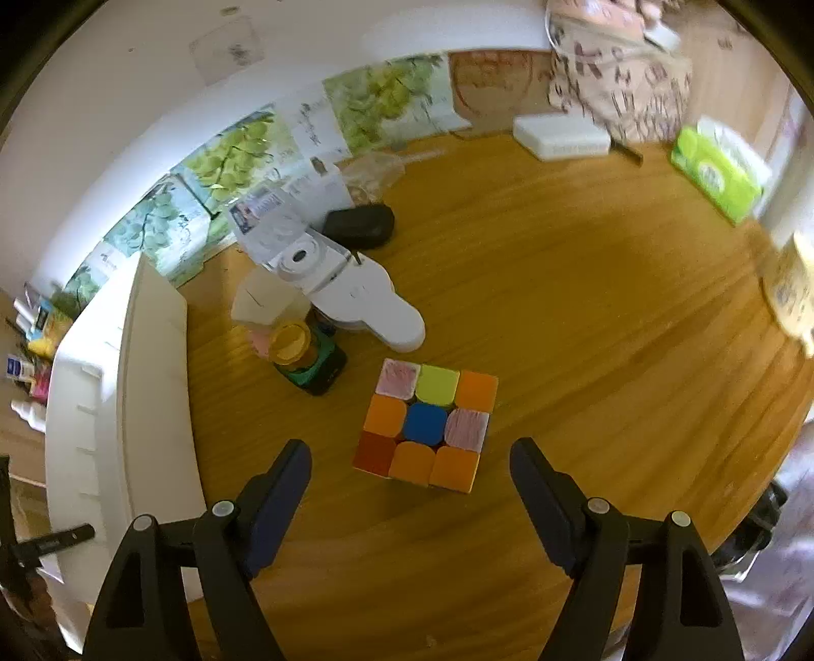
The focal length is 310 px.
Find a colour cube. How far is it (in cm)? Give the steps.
Pixel: (425, 425)
Edges: (369, 408), (484, 438)
Apparent span = √((484 - 369)² + (438 - 408)²) = 119 px
Actual span ≈ 5.8 cm
Distance from the camera = focal length × actual span / apparent span = 310 × 5.8 / 119 = 15.1 cm
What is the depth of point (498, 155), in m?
0.306
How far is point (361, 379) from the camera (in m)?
0.229
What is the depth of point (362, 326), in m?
0.230
